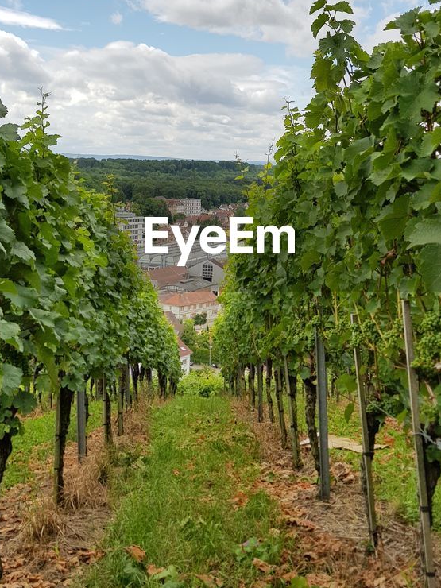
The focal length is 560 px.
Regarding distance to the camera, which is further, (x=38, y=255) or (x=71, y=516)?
(x=71, y=516)

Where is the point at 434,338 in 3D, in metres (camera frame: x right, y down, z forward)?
(0.93, 0.19, 2.48)

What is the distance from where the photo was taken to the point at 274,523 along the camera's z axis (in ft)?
17.6

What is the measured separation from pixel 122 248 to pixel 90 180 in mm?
1213

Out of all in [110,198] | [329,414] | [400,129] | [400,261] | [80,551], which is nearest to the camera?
[400,129]

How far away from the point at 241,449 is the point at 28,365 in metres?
4.84

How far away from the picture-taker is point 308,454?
867 centimetres

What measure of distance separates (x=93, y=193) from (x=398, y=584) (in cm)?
615

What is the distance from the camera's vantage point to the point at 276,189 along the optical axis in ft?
20.6

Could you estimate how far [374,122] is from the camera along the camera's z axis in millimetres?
2980

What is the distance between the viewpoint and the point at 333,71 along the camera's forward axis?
12.4 feet

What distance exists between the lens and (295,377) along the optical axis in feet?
28.1

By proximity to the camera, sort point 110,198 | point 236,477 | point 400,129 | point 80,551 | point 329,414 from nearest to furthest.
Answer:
point 400,129
point 80,551
point 236,477
point 110,198
point 329,414

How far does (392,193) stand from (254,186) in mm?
4867

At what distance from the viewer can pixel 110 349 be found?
7.81 meters

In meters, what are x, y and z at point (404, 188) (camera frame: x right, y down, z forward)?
(0.99, -0.57, 2.97)

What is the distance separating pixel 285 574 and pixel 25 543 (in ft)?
7.55

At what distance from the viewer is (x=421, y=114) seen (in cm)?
275

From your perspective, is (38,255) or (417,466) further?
(38,255)

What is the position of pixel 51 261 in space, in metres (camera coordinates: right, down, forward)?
(-1.22, -0.25, 4.03)

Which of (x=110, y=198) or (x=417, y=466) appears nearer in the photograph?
(x=417, y=466)

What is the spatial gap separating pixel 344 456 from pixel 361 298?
4.33 m

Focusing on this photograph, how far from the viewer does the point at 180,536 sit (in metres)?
5.11
